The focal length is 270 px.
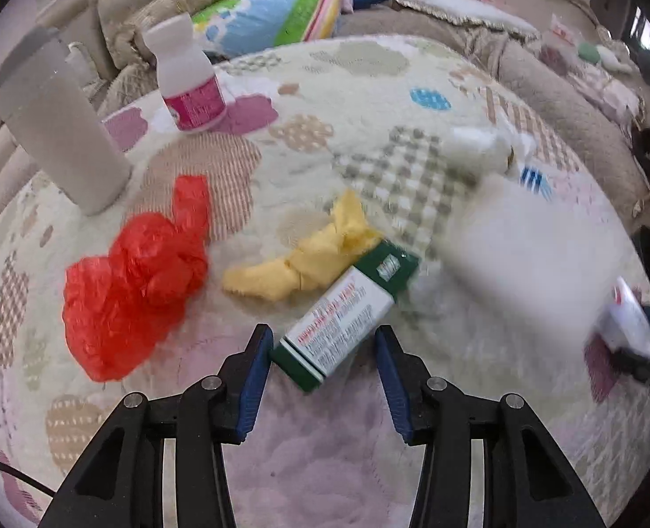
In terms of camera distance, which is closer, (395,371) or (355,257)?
(395,371)

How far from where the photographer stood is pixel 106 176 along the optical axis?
0.158 meters

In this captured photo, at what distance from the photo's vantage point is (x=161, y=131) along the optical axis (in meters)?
0.210

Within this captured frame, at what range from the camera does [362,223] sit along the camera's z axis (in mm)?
137

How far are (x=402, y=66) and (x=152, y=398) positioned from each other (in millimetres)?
379

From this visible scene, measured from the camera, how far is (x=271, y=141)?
18.7 centimetres

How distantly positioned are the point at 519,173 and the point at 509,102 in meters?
0.187

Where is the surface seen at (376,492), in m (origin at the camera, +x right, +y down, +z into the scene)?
(0.024, 0.106, 0.093)

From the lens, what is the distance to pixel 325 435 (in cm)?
10.7

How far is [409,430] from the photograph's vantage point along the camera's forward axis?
6.3cm

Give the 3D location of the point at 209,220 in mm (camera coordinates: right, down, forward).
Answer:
(-71, -27, 155)

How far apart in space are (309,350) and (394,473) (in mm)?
75

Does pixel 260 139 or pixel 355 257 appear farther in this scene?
pixel 260 139

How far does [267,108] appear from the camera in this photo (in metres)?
0.209

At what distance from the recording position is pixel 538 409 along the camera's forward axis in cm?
10.2

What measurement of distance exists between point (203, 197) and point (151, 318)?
85mm

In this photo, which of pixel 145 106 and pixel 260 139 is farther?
pixel 145 106

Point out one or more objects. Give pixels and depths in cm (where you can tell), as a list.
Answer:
- white tumbler [55, 125]
- pink-label bottle [189, 79]: 15.8 cm
- red plastic bag [136, 275]: 9.5 cm
- white foam block [525, 261]
